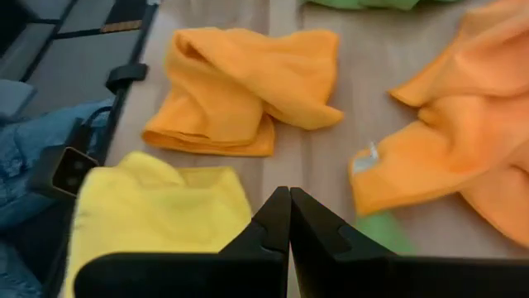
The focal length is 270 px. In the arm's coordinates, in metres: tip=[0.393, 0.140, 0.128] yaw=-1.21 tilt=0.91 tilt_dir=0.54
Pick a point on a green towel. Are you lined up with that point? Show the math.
Green towel: at (377, 226)
Going straight down, the gripper lands at: (314, 249)
Error right in the image ≈ 0.051 m
Error up in the image ≈ 0.017 m
Image right, in the arm's axes = (cos(yaw), sin(yaw)) = (cos(-1.21), sin(-1.21)) = (0.353, -0.936)
Image up, in the arm's axes = (-sin(yaw), cos(yaw)) = (0.936, 0.353)
Move = error right · image right + error up · image up = 0.051 · (0.353, -0.936) + 0.017 · (0.936, 0.353) = (0.034, -0.042) m
Target = tip + move = (0.393, 0.140) + (0.034, -0.042) = (0.427, 0.098) m
Distance to move = √(0.034² + (-0.042)²) = 0.054 m
Lined up (within 0.02 m)? 0.054 ≥ 0.02, so no
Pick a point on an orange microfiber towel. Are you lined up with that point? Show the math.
Orange microfiber towel: at (458, 151)
Going straight down, the gripper lands at: (314, 249)
Error right in the image ≈ 0.113 m
Error up in the image ≈ 0.058 m
Image right, in the arm's axes = (cos(yaw), sin(yaw)) = (cos(-1.21), sin(-1.21)) = (0.353, -0.936)
Image up, in the arm's axes = (-sin(yaw), cos(yaw)) = (0.936, 0.353)
Move = error right · image right + error up · image up = 0.113 · (0.353, -0.936) + 0.058 · (0.936, 0.353) = (0.094, -0.085) m
Target = tip + move = (0.393, 0.140) + (0.094, -0.085) = (0.487, 0.055) m
Distance to move = √(0.094² + (-0.085)²) = 0.127 m
Lined up (within 0.02 m)? 0.127 ≥ 0.02, so no
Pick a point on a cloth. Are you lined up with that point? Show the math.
Cloth: at (249, 78)
Going straight down, the gripper lands at: (314, 249)
Error right in the image ≈ -0.038 m
Error up in the image ≈ 0.128 m
Image right, in the arm's axes = (cos(yaw), sin(yaw)) = (cos(-1.21), sin(-1.21)) = (0.353, -0.936)
Image up, in the arm's axes = (-sin(yaw), cos(yaw)) = (0.936, 0.353)
Move = error right · image right + error up · image up = -0.038 · (0.353, -0.936) + 0.128 · (0.936, 0.353) = (0.106, 0.081) m
Target = tip + move = (0.393, 0.140) + (0.106, 0.081) = (0.499, 0.221) m
Distance to move = √(0.106² + 0.081²) = 0.133 m
Lined up (within 0.02 m)? 0.133 ≥ 0.02, so no
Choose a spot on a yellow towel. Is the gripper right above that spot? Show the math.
Yellow towel: at (154, 207)
Going straight down, the gripper lands at: (314, 249)
Error right in the image ≈ -0.109 m
Error up in the image ≈ 0.023 m
Image right, in the arm's axes = (cos(yaw), sin(yaw)) = (cos(-1.21), sin(-1.21)) = (0.353, -0.936)
Image up, in the arm's axes = (-sin(yaw), cos(yaw)) = (0.936, 0.353)
Move = error right · image right + error up · image up = -0.109 · (0.353, -0.936) + 0.023 · (0.936, 0.353) = (-0.017, 0.110) m
Target = tip + move = (0.393, 0.140) + (-0.017, 0.110) = (0.376, 0.250) m
Distance to move = √((-0.017)² + 0.110²) = 0.111 m
Lined up (within 0.02 m)? 0.111 ≥ 0.02, so no
